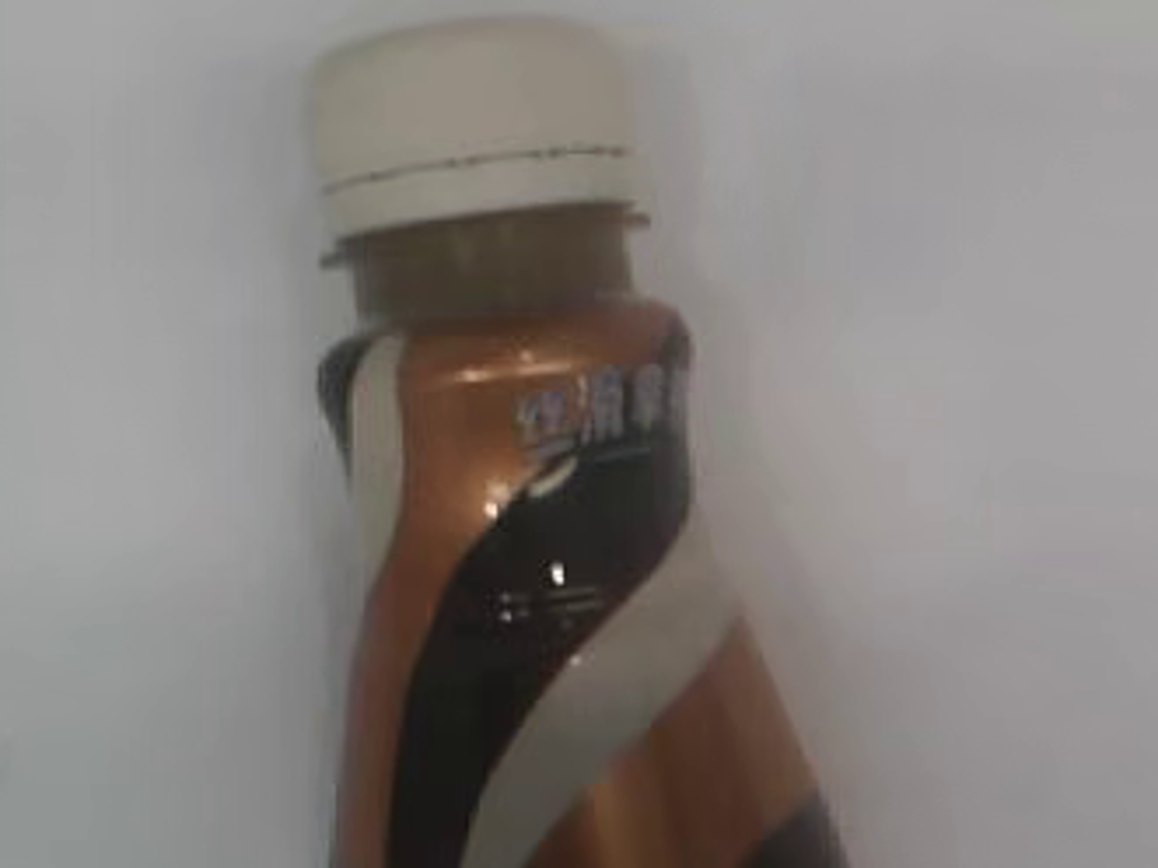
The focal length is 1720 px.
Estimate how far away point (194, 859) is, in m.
0.21
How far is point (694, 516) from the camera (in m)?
0.17
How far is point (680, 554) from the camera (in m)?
0.16
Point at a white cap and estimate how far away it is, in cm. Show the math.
Location: (477, 113)
Endpoints: (311, 140), (627, 100)
Size in pixels = sqrt((627 - 311)**2 + (140 - 100)**2) = 319 px
Physical size ~ 3.0 cm
Distance from the camera = focal length * physical size / size in pixels = 1720 * 3.0 / 319 = 16.2 cm
